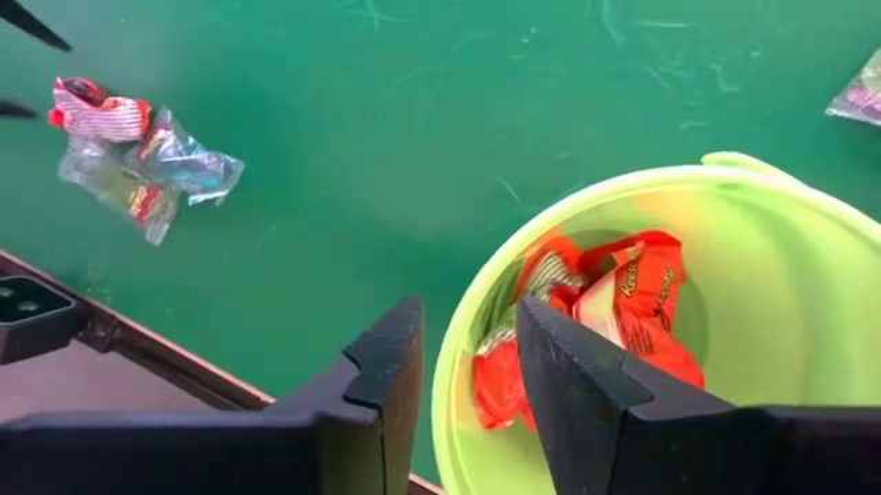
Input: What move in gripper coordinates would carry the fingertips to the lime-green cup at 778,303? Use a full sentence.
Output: Move the gripper 0.124 m to the right, 0.028 m down and 0.062 m forward.
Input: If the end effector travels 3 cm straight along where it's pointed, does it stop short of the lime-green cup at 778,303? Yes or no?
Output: Yes
